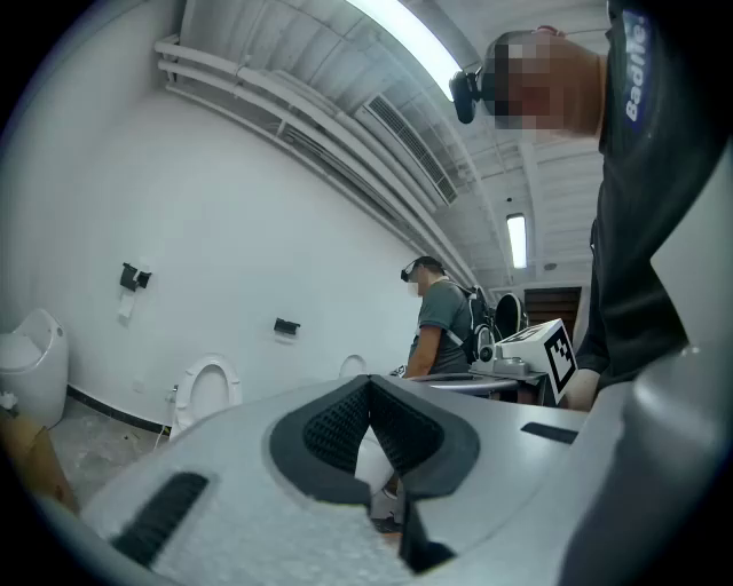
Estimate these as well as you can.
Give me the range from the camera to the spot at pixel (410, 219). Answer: Around 1.88 metres.
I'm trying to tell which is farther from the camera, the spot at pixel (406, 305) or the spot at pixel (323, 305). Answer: The spot at pixel (406, 305).
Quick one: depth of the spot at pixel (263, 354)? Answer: Around 1.14 metres.
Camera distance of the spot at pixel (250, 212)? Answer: Around 1.12 metres.
